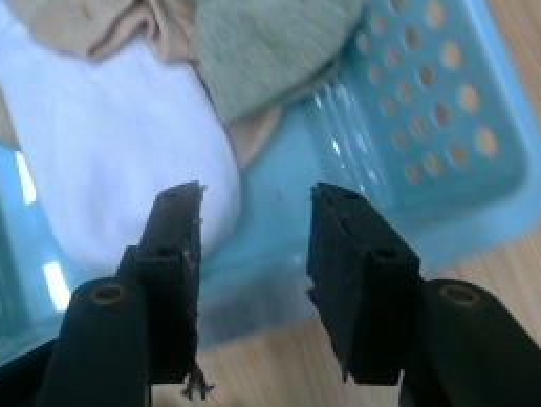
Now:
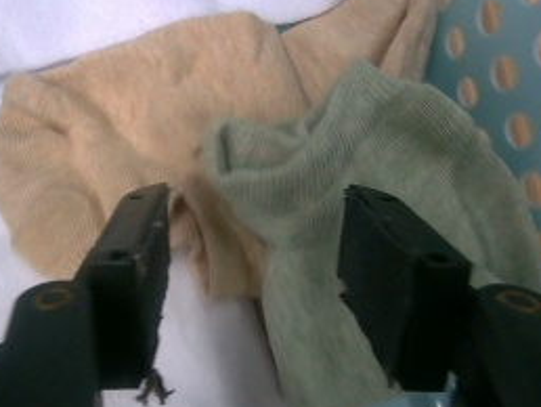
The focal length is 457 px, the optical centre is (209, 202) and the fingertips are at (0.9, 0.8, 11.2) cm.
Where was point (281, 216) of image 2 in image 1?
out of view
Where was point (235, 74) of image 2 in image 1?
out of view
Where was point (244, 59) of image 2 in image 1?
out of view
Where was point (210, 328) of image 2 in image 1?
[166, 81]
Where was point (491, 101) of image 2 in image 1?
out of view
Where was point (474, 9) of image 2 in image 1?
out of view
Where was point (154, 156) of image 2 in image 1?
out of view
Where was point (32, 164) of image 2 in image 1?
out of view
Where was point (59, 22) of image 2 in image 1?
out of view
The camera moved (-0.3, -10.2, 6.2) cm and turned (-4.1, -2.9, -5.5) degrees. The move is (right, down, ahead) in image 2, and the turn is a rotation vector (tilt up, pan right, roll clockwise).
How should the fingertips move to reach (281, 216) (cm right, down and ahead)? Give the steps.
In image 1: out of view, so can't triangulate
Depth ≈ 10.7 cm
Right of the camera = (x − centre x) × depth / focal length = (281 − 209) × 10.7 / 457 = 1.7 cm
Down from the camera = (y − centre y) × depth / focal length = (216 − 202) × 10.7 / 457 = 0.3 cm
From the fingertips = (right, down, depth) − fingertips = (1.7, 0.3, 10.7) − (0.9, 0.8, 11.2) = (0.8, -0.5, -0.5) cm
Would closing now pinch that exact spot? yes
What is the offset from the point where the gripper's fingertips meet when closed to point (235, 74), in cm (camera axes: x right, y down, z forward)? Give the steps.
In image 1: out of view, so can't triangulate
Depth ≈ 13.1 cm
Right of the camera = (x − centre x) × depth / focal length = (235 − 209) × 13.1 / 457 = 0.7 cm
Down from the camera = (y − centre y) × depth / focal length = (74 − 202) × 13.1 / 457 = -3.7 cm
From the fingertips = (right, down, depth) − fingertips = (0.7, -3.7, 13.1) − (0.9, 0.8, 11.2) = (-0.2, -4.5, 1.9) cm
Would closing now pinch that exact spot? no
